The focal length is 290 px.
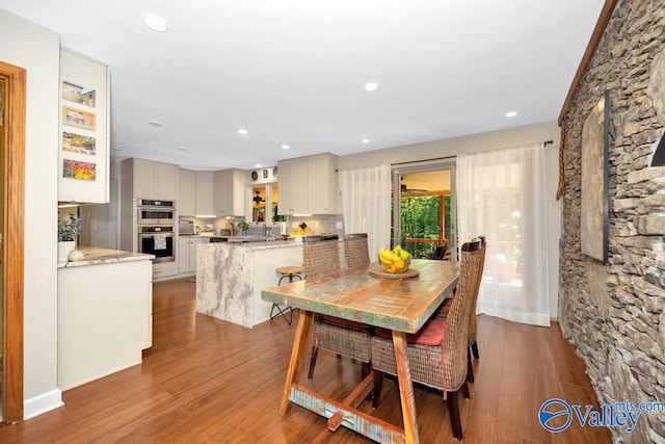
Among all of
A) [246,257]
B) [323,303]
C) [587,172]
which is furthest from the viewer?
[246,257]

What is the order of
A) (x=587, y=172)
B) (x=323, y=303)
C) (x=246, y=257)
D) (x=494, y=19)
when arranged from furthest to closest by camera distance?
(x=246, y=257) > (x=587, y=172) > (x=494, y=19) > (x=323, y=303)

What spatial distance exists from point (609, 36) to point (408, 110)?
163 centimetres

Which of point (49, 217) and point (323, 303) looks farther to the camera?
point (49, 217)

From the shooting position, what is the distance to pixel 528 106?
3021 mm

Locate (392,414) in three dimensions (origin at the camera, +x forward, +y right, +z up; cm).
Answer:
(180, 38, -122)

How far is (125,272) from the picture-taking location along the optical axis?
2.32 m

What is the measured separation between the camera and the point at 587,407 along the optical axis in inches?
73.2

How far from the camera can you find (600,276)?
1.96 m

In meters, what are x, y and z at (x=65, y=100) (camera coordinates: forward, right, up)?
(2.01, -1.88, 0.86)

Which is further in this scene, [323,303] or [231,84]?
[231,84]

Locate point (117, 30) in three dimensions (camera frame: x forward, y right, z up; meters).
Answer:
(1.85, -1.40, 1.24)

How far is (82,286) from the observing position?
6.79 ft

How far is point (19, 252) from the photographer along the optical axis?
169cm

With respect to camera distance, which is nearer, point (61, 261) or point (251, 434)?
point (251, 434)

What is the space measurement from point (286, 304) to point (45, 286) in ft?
5.21

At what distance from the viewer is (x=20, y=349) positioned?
170 centimetres

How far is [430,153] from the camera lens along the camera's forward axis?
4.28 m

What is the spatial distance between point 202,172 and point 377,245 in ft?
15.1

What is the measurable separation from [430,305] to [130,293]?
7.75 ft

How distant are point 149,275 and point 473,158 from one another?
4023 millimetres

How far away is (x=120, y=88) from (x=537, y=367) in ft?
14.5

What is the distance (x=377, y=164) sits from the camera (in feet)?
15.6
